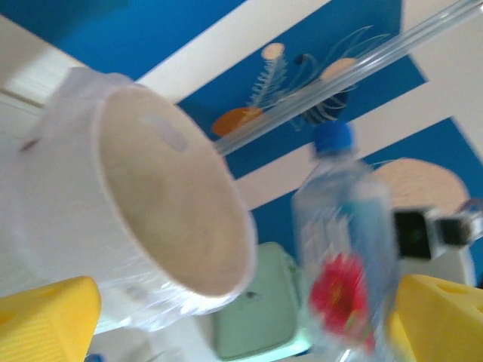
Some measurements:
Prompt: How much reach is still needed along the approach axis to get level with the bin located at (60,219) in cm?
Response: 12.5 cm

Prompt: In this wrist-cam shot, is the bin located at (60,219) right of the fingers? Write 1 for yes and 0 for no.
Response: 0

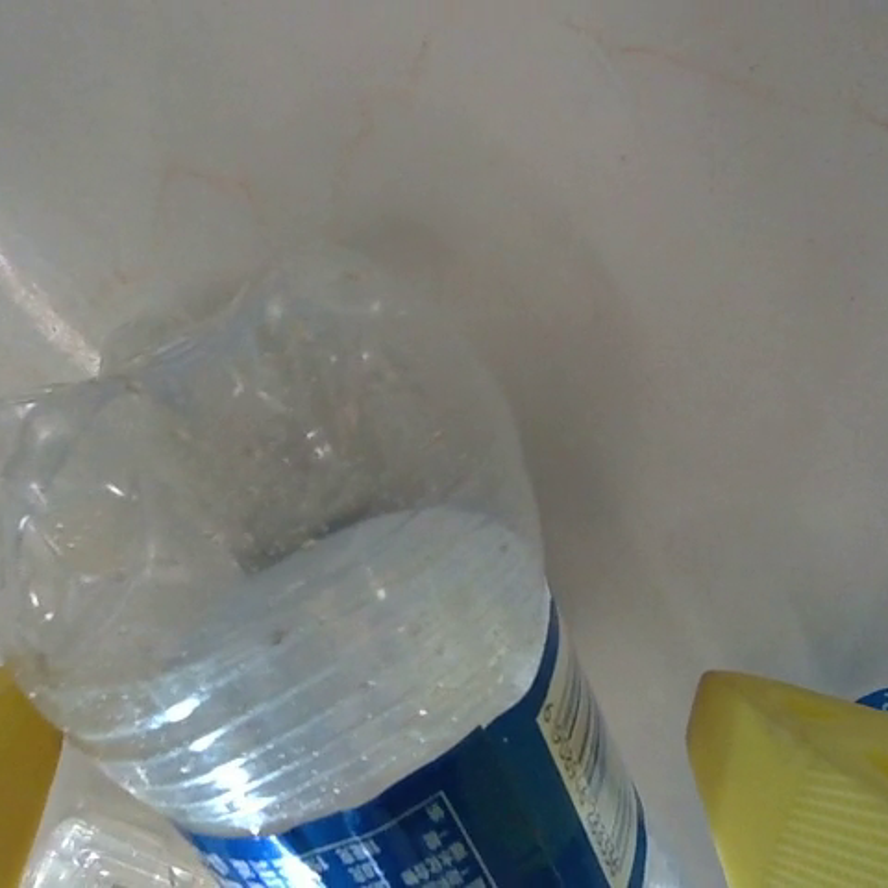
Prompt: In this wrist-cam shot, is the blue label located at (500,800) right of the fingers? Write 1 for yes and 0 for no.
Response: 1

